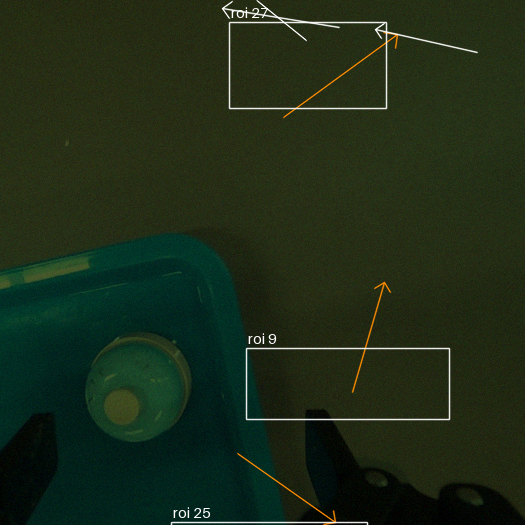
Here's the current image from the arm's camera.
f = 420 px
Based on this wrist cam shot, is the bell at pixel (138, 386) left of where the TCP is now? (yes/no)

yes

